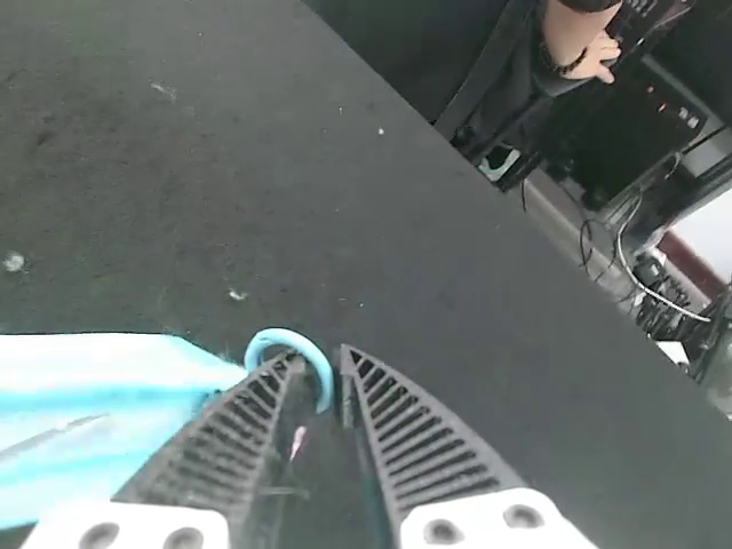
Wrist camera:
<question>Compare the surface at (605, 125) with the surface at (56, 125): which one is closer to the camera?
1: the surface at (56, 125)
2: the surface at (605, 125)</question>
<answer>1: the surface at (56, 125)</answer>
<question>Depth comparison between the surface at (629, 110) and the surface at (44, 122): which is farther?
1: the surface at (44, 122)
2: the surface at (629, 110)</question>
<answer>2: the surface at (629, 110)</answer>
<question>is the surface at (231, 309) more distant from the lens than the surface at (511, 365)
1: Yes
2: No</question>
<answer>2: No</answer>
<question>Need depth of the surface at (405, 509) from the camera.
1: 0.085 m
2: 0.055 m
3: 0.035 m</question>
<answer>1: 0.085 m</answer>
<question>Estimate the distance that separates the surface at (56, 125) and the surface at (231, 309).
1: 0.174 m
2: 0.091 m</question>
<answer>1: 0.174 m</answer>
